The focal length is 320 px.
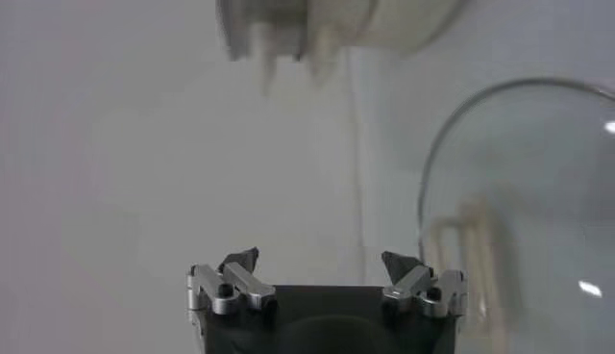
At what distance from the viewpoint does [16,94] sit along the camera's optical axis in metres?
0.58

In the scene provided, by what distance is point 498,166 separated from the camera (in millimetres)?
271

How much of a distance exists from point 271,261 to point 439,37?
486 mm

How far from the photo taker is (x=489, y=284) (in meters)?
0.30

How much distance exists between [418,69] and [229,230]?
446mm

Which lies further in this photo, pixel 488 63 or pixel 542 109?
pixel 488 63

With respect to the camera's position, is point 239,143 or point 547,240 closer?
point 547,240

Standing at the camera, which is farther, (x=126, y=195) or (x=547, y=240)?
(x=126, y=195)

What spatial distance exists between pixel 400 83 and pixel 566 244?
0.28 meters

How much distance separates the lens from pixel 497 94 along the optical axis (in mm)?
262

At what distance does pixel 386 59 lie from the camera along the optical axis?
1.492 feet

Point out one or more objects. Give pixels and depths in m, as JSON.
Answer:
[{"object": "cover", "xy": [538, 212], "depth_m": 0.237}]

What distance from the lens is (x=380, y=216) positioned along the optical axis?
1.815ft

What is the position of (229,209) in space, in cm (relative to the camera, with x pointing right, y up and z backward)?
(-15.7, -6.1, -62.3)

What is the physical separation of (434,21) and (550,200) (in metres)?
0.20

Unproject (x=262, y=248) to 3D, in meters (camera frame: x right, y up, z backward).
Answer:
(-0.092, -0.140, -0.632)

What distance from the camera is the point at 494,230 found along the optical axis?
284 millimetres

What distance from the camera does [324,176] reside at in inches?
25.18
